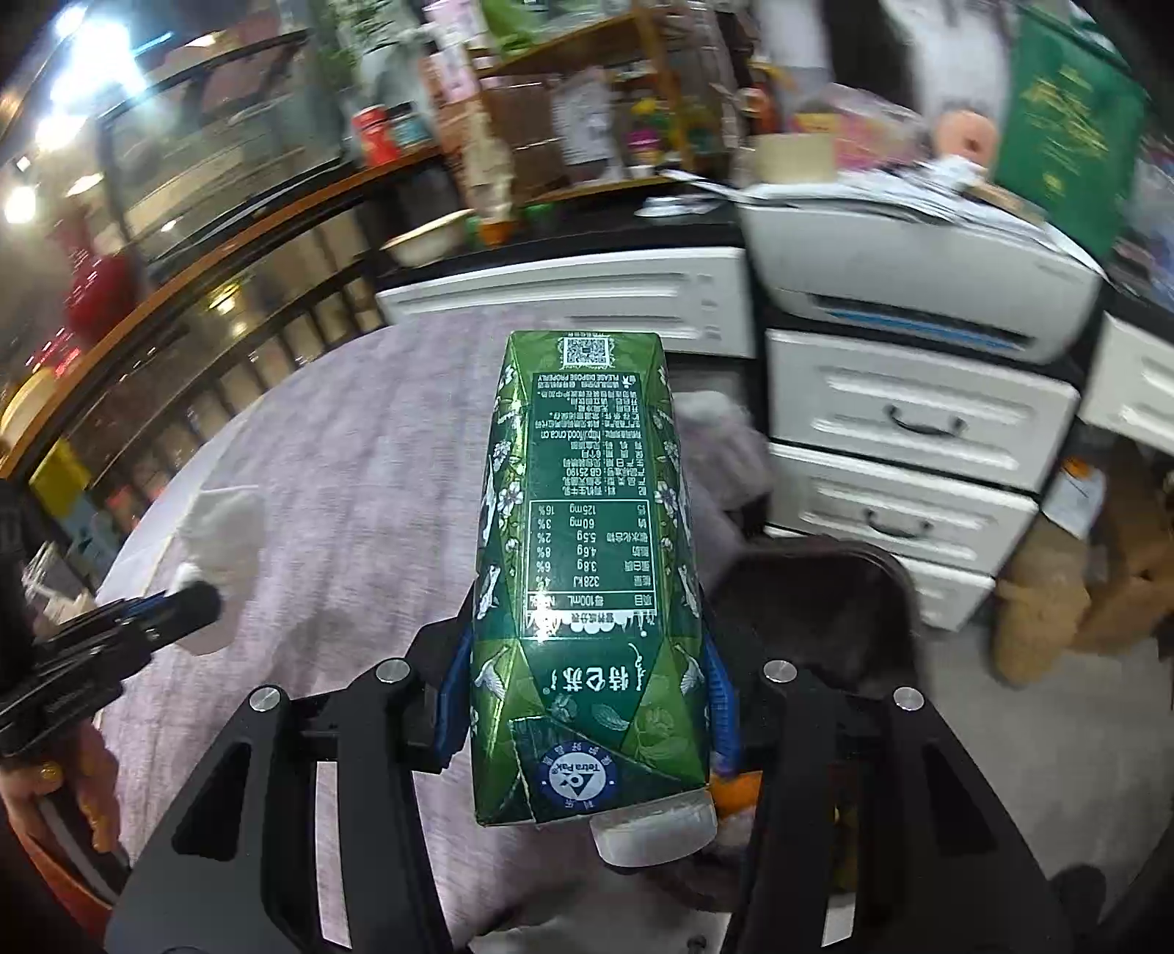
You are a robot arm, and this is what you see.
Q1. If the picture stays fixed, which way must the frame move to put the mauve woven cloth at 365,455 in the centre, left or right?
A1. left

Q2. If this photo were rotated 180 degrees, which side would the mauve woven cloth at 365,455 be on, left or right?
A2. right

